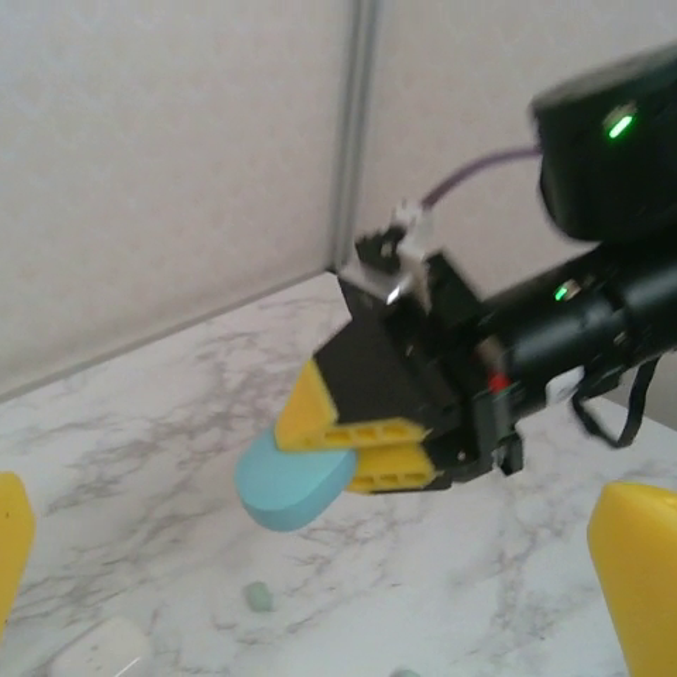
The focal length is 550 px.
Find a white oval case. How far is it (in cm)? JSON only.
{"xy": [96, 652], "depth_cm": 34.8}
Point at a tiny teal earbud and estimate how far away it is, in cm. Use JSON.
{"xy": [260, 598], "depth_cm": 40.2}
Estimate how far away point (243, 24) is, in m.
0.642
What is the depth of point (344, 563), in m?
0.442
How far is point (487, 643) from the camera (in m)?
0.392
